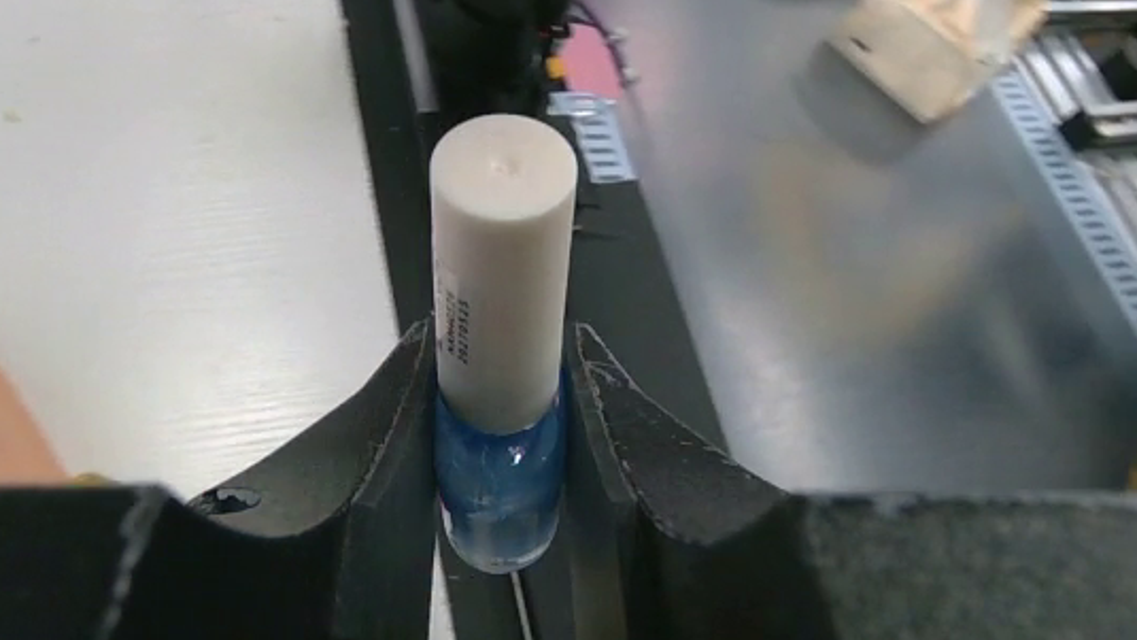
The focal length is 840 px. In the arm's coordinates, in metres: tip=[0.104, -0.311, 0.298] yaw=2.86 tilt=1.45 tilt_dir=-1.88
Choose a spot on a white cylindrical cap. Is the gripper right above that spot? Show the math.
White cylindrical cap: at (504, 171)
Where the gripper would land: (362, 601)
Error right in the image ≈ -0.016 m, after correcting for the viewing angle (in raw pixels, the point is right of the landing spot)
Error up in the image ≈ -0.014 m, after correcting for the viewing angle (in raw pixels, the point is above the landing spot)
Image right, in the arm's axes = (cos(yaw), sin(yaw)) = (cos(2.86), sin(2.86)) = (-0.961, 0.278)
Image up, in the arm's axes = (-sin(yaw), cos(yaw)) = (-0.278, -0.961)
Move = error right * image right + error up * image up = -0.016 * (-0.961, 0.278) + (-0.014) * (-0.278, -0.961) = (0.019, 0.009) m
Goal = tip + move = (0.104, -0.311) + (0.019, 0.009) = (0.123, -0.302) m
Length of the move = sqrt(0.019^2 + 0.009^2) = 0.021 m
Lined up (within 0.02 m)? 0.021 >= 0.02, so no
